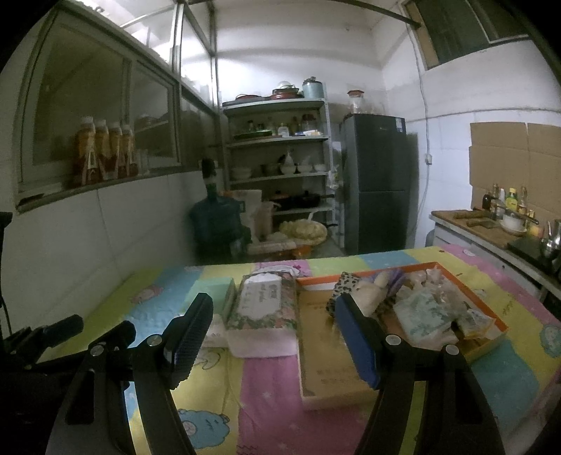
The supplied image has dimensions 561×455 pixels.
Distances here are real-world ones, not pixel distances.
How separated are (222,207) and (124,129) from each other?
60.6 centimetres

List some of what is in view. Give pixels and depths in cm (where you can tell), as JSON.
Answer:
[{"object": "floral tissue pack", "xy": [263, 308], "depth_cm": 25.9}, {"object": "orange-rimmed tray", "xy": [468, 293]}, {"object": "cream plush toy", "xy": [368, 298], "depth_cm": 22.9}, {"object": "leopard-print plush", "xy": [345, 285], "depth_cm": 31.2}, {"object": "pale green printed packet", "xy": [424, 315], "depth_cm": 19.6}]

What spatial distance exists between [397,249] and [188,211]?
2014mm

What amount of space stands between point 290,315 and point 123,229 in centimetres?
54.9

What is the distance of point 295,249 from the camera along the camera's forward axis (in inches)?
42.35

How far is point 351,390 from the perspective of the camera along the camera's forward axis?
7.13 inches

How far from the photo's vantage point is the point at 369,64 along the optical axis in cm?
180.2

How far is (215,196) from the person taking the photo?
1049mm

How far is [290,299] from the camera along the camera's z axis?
0.284m

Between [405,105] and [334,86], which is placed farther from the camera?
[334,86]

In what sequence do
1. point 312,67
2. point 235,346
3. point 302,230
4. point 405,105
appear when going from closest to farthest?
1. point 235,346
2. point 302,230
3. point 405,105
4. point 312,67

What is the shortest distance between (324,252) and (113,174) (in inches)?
43.56

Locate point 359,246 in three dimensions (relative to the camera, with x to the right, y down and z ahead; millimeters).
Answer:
(803, 72, 1980)

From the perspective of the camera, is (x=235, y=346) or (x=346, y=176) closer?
(x=235, y=346)

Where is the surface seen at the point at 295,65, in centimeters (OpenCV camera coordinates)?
(21.2, -195.7, 185.2)

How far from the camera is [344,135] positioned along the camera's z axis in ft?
6.232

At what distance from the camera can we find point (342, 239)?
7.775ft

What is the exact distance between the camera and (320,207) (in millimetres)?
2055
